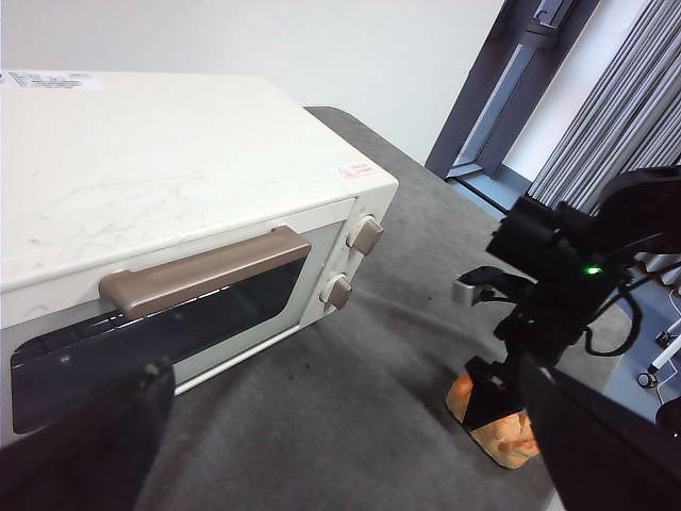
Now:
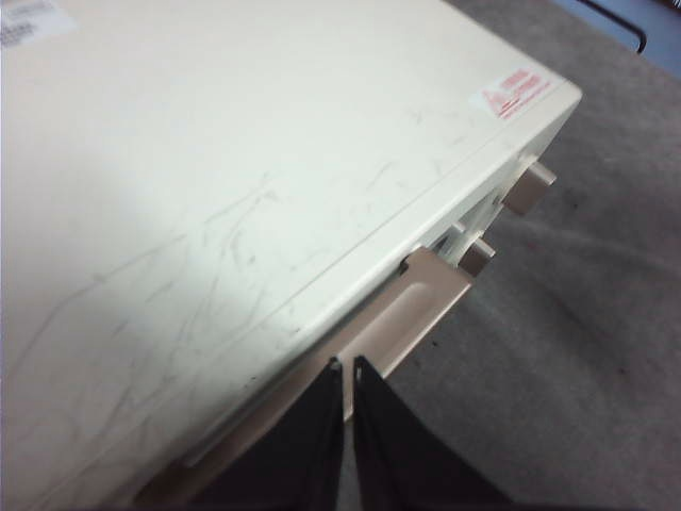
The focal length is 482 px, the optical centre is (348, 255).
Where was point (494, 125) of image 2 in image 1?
[340, 180]
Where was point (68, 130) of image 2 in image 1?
[93, 128]
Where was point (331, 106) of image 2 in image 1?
[246, 152]
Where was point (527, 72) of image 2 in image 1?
[366, 165]
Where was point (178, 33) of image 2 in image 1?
[163, 104]
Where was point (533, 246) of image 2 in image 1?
[394, 317]
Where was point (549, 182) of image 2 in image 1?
[380, 231]
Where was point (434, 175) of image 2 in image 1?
[298, 191]
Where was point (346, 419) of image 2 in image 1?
on the gripper
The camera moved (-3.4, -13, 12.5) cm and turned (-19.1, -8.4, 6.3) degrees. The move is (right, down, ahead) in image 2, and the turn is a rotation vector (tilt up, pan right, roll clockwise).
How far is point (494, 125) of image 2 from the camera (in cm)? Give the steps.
Same point in image 1: (340, 180)
Lens distortion: small
Corrected for the turn = (340, 180) rotated by (19.1, 8.4, -6.3) degrees = (396, -5)
Shift in y = -5 - 125 = -130 px
Pixels from centre = -5 - 255 = -260 px
Depth = (focal length * move down - pixels from centre * move ahead) / shift = (482 * (-13) - (-260) * 12.5) / (-130) = (-6266 - (-3250)) / (-130) = -3016 / (-130) = 23.2 cm
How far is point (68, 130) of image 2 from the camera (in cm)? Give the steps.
Same point in image 1: (93, 128)
Lens distortion: small
Corrected for the turn = (93, 128) rotated by (19.1, 8.4, -6.3) degrees = (127, -21)
Shift in y = -21 - 130 = -151 px
Pixels from centre = -21 - 255 = -276 px
Depth = (focal length * move down - pixels from centre * move ahead) / shift = (482 * (-13) - (-276) * 12.5) / (-151) = (-6266 - (-3450)) / (-151) = -2816 / (-151) = 18.6 cm
